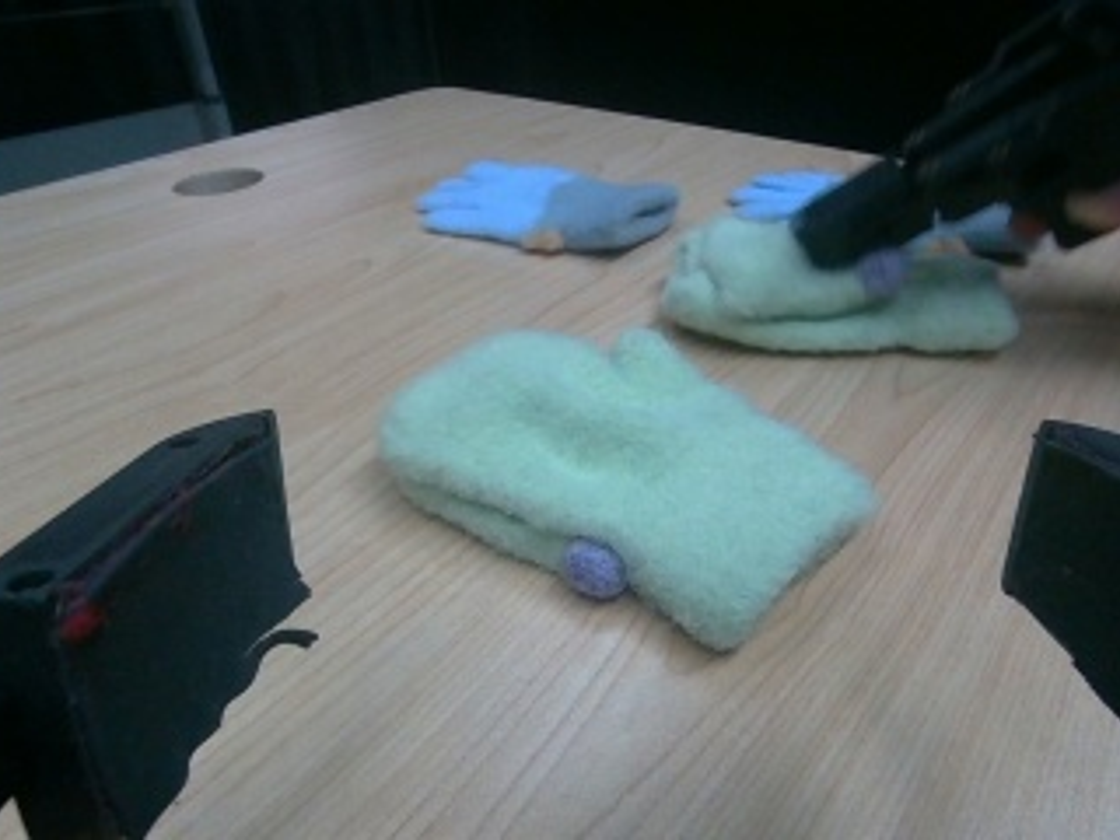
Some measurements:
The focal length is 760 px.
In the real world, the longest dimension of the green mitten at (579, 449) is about 10.6 centimetres.
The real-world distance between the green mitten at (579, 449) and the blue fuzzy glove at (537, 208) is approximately 19.5 centimetres.
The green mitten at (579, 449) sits 19.0 centimetres from the camera.
